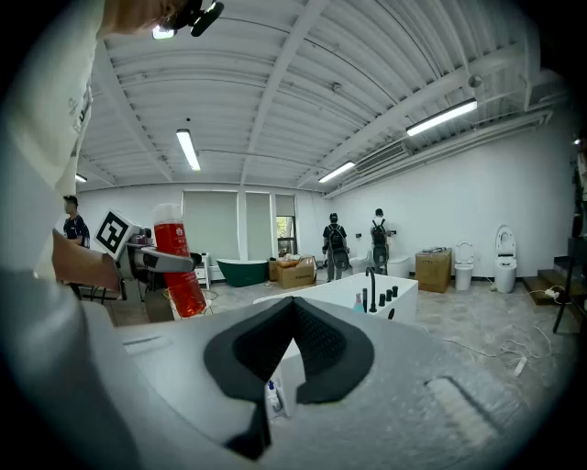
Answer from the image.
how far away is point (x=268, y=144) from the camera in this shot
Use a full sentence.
Point (x=268, y=144) appears at a camera distance of 2280 mm.
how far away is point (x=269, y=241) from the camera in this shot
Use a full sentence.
Point (x=269, y=241) appears at a camera distance of 4040 mm.
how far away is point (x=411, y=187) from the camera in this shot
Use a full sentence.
Point (x=411, y=187) appears at a camera distance of 2459 mm.
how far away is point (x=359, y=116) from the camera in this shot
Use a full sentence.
Point (x=359, y=116) appears at a camera distance of 1596 mm.
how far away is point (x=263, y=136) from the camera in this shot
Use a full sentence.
Point (x=263, y=136) appears at a camera distance of 2052 mm.
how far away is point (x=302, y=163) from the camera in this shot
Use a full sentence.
Point (x=302, y=163) appears at a camera distance of 2684 mm.
